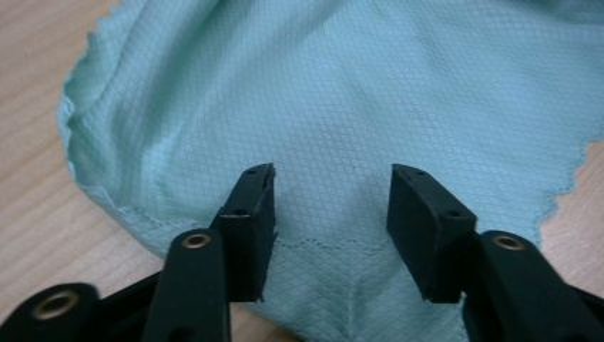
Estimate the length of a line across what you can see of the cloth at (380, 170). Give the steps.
Actual size ≈ 18.0 cm
Endpoints: (70, 170), (573, 170)
Apparent size = 573 - 70 = 503 px
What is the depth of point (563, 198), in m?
0.112
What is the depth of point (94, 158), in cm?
10.0
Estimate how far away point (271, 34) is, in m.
0.136
